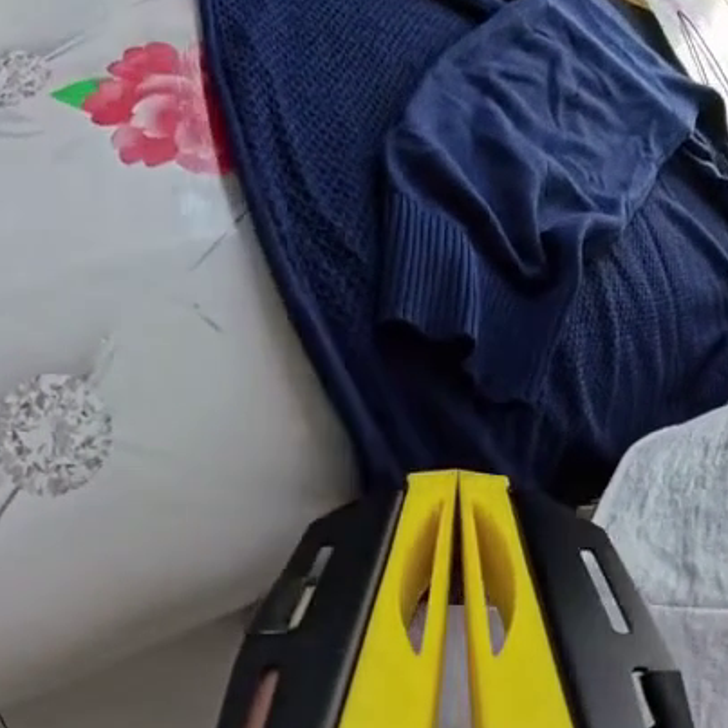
### depth of the spot at pixel [373, 105]
Give it in inches. Leave out the unit.
9.3

### Range to the spot at pixel [407, 246] in inches? Leave out the unit.
7.8

### How long would a straight line from the spot at pixel [192, 537] to the spot at pixel [219, 371] be in inches? Leave out the unit.
2.1

